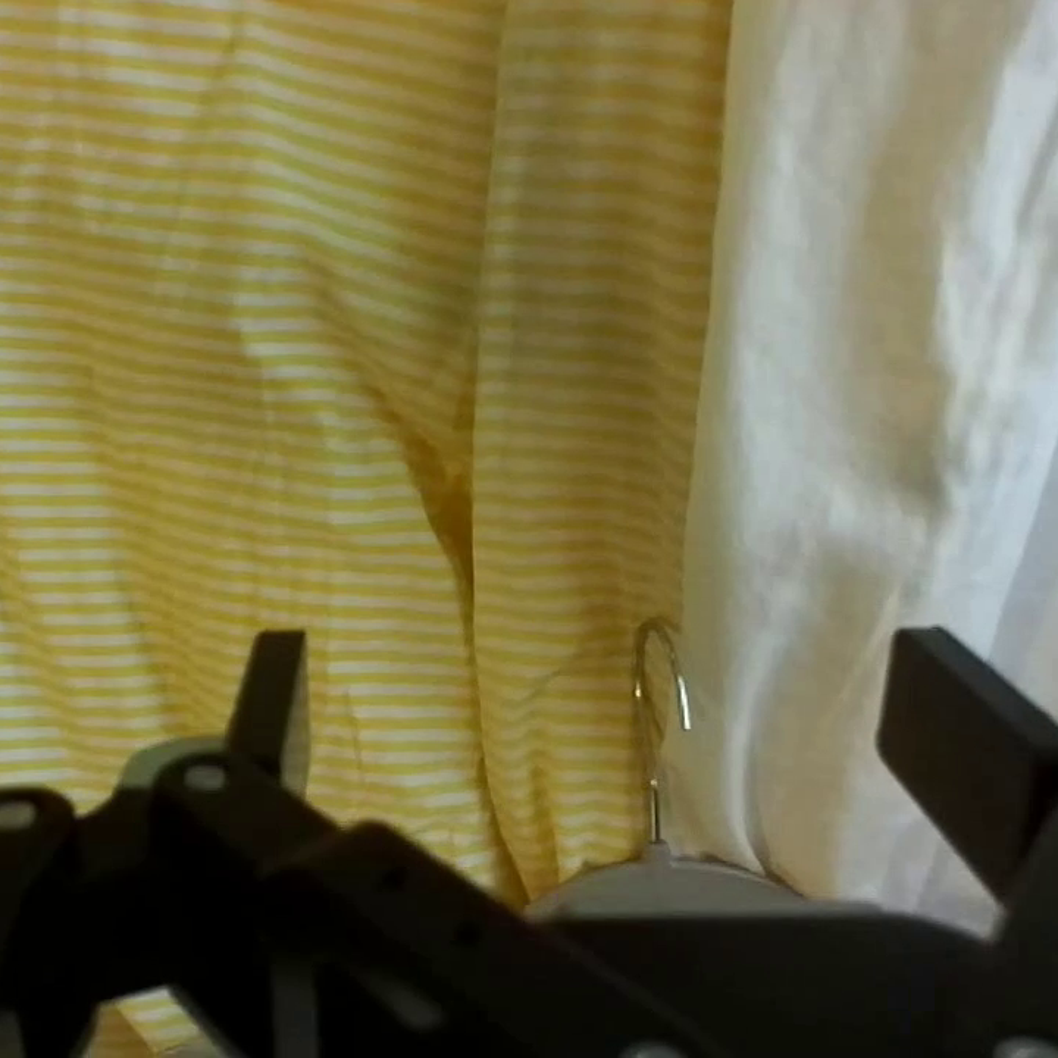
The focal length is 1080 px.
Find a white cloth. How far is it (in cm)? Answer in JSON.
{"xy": [926, 112], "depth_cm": 24.0}
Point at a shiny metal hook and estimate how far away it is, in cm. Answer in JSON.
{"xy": [659, 629], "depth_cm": 34.0}
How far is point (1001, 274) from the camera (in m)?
0.253
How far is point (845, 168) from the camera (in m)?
0.250
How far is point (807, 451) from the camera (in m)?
0.278
